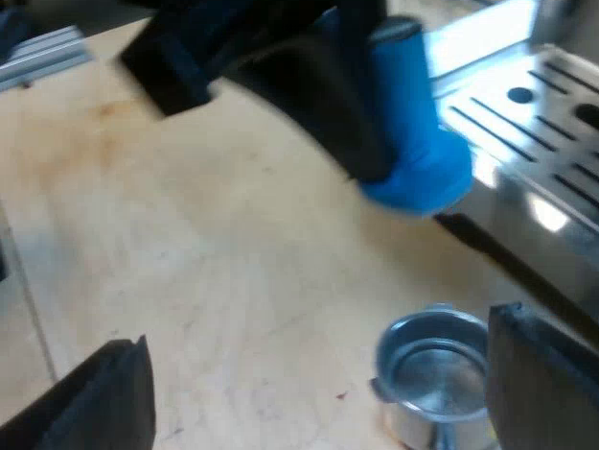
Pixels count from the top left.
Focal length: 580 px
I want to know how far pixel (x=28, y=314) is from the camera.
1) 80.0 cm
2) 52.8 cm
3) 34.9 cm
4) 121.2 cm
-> 3
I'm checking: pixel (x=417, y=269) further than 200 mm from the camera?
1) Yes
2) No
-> 1
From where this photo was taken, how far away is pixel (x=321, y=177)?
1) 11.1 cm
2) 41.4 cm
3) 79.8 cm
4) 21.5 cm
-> 2
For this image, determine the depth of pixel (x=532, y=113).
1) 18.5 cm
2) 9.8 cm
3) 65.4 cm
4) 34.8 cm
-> 4
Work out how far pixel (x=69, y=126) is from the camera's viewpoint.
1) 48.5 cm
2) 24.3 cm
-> 1
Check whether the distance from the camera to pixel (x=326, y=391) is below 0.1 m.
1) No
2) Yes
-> 1
